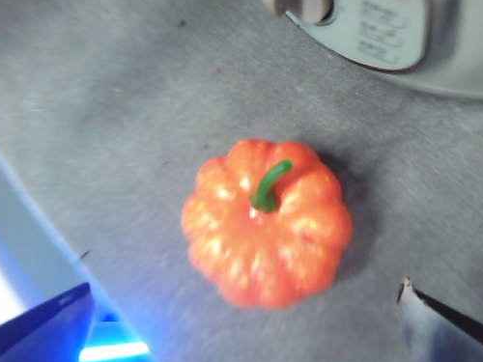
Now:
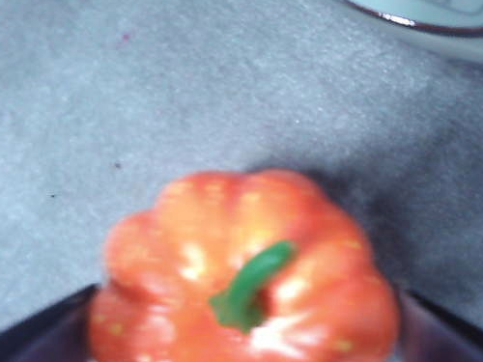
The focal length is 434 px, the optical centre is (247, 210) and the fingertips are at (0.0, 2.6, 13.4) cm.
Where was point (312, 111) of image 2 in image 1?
[328, 118]
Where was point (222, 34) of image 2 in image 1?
[277, 70]
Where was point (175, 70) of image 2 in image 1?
[247, 91]
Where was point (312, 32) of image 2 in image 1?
[332, 71]
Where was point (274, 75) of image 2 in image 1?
[307, 96]
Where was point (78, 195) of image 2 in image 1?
[180, 163]
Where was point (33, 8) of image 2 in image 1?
[163, 50]
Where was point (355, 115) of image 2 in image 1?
[354, 122]
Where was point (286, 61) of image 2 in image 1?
[315, 88]
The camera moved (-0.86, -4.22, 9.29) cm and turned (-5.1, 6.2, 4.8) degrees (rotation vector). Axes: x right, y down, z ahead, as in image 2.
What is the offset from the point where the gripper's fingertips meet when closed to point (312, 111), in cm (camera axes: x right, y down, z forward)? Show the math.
Match in image 1: (328, 118)
Lens distortion: small
Without the rotation = (328, 118) rotated by (5.1, -6.2, -4.8) degrees = (272, 74)
Parallax in x = 272 - 312 = -40 px
Pixels from centre = 272 - 247 = 25 px
Depth = (focal length * move right - pixels from centre * move ahead) / parallax = (434 * (-0.86) - 25 * 9.29) / (-40) = (-373.24 - 232.25) / (-40) = -605.49 / (-40) = 15.1 cm
Right of the camera = (x - centre x) * depth / focal length = (312 - 247) * 15.1 / 434 = 2.3 cm
Down from the camera = (y - centre y) * depth / focal length = (111 - 210) * 15.1 / 434 = -3.4 cm
From the fingertips = (right, down, depth) - fingertips = (2.3, -3.4, 15.1) - (0.0, 2.6, 13.4) = (2.3, -6.0, 1.7) cm
Between the fingers? no
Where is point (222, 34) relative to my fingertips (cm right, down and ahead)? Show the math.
Match in image 1: (277, 70)
Lens distortion: small
Without the rotation = (277, 70) rotated by (5.1, -6.2, -4.8) degrees = (216, 26)
Parallax in y = 26 - 34 = -8 px, too small to triangulate
Depth by eye ~ 15.9 cm
Right of the camera = (x - centre x) * depth / focal length = (222 - 247) * 15.9 / 434 = -0.9 cm
Down from the camera = (y - centre y) * depth / focal length = (34 - 210) * 15.9 / 434 = -6.4 cm
From the fingertips = (right, down, depth) - fingertips = (-0.9, -6.4, 15.9) - (0.0, 2.6, 13.4) = (-0.9, -9.0, 2.5) cm
Between the fingers? no
